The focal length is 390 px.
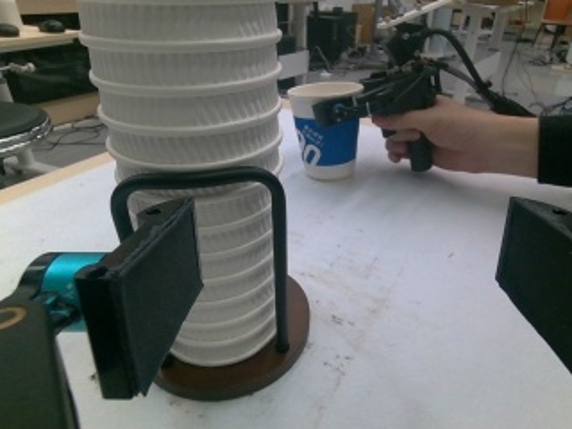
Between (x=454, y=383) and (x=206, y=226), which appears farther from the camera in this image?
(x=454, y=383)

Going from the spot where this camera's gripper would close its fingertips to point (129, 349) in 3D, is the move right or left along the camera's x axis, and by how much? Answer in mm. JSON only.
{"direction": "left", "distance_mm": 45}

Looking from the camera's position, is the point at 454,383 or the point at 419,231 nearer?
the point at 454,383

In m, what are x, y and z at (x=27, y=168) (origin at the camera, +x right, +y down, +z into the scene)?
(-1.122, -0.199, 1.772)

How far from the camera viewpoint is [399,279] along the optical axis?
289mm

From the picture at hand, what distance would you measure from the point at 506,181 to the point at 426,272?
217 millimetres

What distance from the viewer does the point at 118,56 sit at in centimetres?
13.8

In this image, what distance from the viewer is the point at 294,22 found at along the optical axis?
3011mm

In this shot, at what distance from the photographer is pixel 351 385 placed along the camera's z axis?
0.215m

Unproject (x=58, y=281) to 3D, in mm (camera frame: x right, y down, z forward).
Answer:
(-45, 13, 81)

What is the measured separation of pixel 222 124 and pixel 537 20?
14.725 ft

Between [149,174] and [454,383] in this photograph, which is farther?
[454,383]

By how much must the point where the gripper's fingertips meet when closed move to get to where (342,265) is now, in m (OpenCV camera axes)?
(0.027, 0.033, 0.193)

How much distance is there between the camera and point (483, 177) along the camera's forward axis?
1.438ft

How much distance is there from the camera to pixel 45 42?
1363 millimetres

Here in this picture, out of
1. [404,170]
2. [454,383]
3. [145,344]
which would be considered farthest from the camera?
[404,170]

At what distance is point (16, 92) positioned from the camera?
7.535 ft

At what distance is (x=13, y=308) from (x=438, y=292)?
26.5 centimetres

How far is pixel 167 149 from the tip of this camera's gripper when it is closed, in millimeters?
81

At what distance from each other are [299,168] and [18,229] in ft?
0.915

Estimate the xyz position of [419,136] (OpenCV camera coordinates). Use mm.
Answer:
(141, -82, 399)

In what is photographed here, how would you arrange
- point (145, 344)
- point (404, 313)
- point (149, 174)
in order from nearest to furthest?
point (145, 344) < point (149, 174) < point (404, 313)

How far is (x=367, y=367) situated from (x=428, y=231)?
0.537ft

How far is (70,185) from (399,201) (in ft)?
1.137

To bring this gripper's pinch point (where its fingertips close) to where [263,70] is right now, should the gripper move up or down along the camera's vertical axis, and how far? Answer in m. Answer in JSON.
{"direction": "up", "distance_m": 0.064}

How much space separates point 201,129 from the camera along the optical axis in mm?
147

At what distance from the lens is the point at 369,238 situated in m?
0.337
